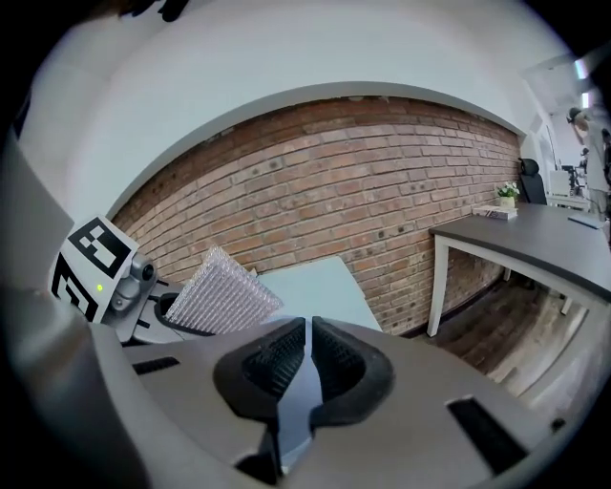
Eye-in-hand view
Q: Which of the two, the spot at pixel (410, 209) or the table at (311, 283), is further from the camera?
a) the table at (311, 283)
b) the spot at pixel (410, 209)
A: b
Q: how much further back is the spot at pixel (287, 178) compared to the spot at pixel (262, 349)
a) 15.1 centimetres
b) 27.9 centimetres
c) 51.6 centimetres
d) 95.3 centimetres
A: c
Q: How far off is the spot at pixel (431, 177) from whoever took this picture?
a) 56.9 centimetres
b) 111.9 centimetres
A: a
